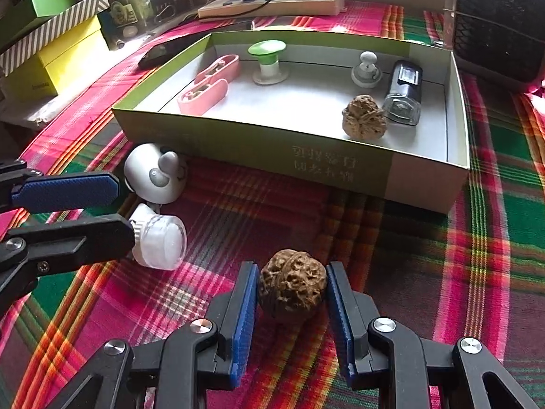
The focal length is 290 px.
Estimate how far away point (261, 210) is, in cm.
15.8
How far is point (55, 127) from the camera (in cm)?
28.2
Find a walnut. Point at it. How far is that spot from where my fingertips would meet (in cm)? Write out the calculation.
Where the fingertips would meet: at (290, 277), depth: about 12.9 cm
Walnut: at (294, 282), depth: about 10.4 cm
Forward = object depth - fingertip depth = 10.4 - 12.9 = -2.5 cm
Right of the fingertips: about 0.1 cm
Down from the fingertips: about -0.5 cm
Straight-line distance = sqrt(forward^2 + right^2 + down^2) = sqrt((-2.5)^2 + 0.1^2 + (-0.5)^2) = 2.6 cm
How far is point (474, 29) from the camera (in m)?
0.20
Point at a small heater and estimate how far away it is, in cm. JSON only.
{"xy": [501, 5], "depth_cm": 16.1}
